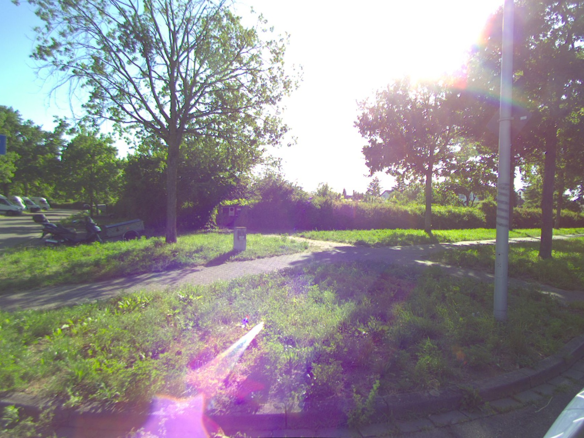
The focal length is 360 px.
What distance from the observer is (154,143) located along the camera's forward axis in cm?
1269

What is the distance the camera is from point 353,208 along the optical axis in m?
27.0

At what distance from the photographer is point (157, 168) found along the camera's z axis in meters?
13.6

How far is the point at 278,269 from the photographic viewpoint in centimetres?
757

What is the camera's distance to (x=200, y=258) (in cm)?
927

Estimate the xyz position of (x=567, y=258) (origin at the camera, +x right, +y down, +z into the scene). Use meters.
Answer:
(7.88, 1.08, 10.26)

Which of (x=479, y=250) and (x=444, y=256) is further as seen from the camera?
(x=479, y=250)

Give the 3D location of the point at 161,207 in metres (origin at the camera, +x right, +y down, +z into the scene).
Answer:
(-7.65, -0.63, 21.50)

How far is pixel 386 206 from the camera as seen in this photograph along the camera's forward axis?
29447 millimetres

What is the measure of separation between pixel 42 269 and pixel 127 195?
14329 millimetres

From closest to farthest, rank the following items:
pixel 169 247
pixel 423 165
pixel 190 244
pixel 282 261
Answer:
pixel 282 261
pixel 169 247
pixel 190 244
pixel 423 165

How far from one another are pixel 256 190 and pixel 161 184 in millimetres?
6300

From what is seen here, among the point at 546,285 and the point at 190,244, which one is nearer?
the point at 546,285

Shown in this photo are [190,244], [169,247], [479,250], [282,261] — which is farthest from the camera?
[479,250]

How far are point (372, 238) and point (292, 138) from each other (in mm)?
5175

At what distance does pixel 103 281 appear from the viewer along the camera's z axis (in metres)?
7.35

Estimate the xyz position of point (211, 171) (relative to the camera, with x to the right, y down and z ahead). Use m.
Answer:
(-4.81, -2.73, 21.61)

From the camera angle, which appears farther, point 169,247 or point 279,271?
point 169,247

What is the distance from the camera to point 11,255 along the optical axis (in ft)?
35.1

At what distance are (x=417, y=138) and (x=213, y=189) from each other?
12775 mm

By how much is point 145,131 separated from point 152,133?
1.14 feet

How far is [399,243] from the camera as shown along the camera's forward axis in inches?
579

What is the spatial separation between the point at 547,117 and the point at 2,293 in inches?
580
